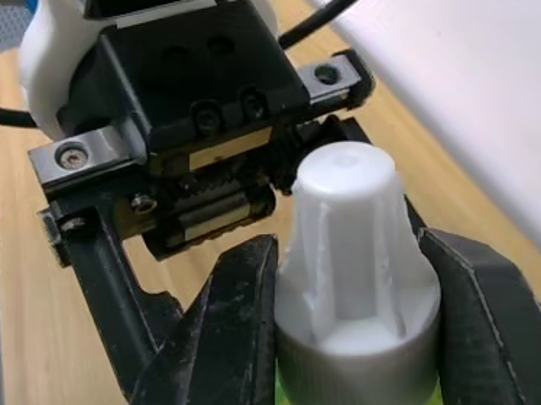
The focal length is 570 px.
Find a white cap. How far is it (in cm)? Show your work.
Location: (358, 288)
Endpoints: (276, 285), (439, 291)
Size in pixels = sqrt((439 - 276)^2 + (291 - 285)^2) = 163 px
True size ≈ 2.4 cm
Depth = focal length * true size / size in pixels = 570 * 2.4 / 163 = 8.4 cm
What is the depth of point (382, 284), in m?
0.078
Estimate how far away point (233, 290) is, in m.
0.078
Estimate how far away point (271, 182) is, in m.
0.150
